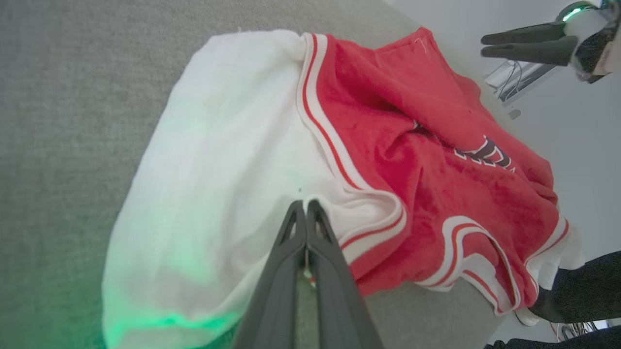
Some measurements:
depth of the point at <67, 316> 6.1 cm
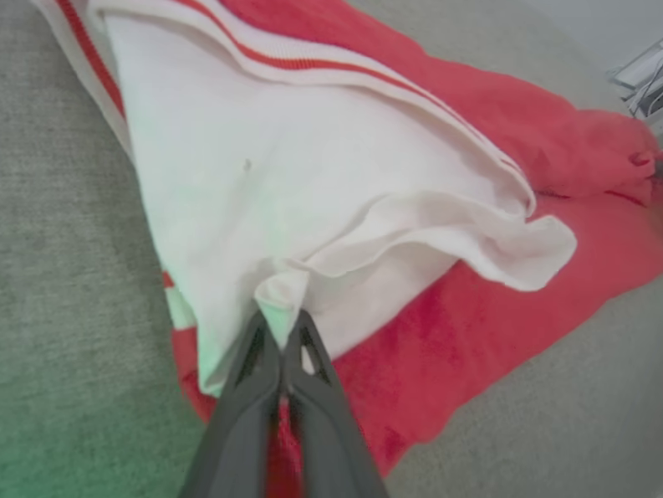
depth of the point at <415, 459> 13.4 cm
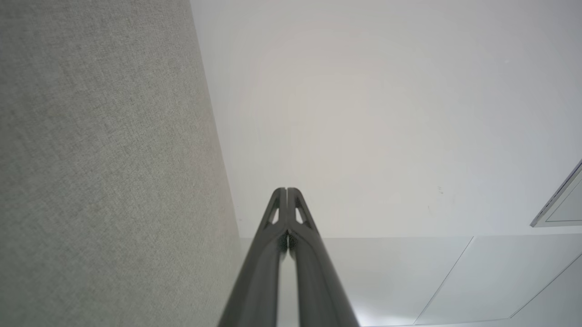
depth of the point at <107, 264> 15.7 cm
